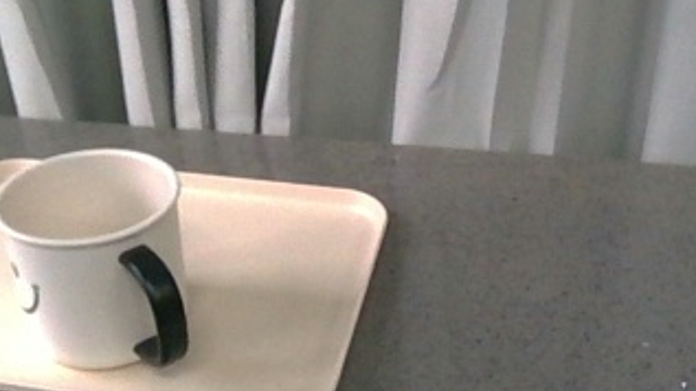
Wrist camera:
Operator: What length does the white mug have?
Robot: Roughly 12.0 centimeters.
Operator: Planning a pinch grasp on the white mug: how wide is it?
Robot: Just about 8.2 centimeters.
